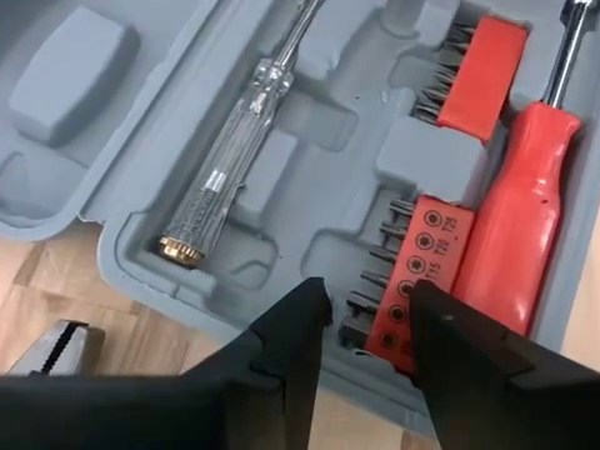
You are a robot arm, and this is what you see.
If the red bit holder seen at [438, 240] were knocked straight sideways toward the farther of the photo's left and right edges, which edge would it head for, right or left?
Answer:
Left.
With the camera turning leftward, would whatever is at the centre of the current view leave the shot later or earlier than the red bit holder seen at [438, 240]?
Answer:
Later.
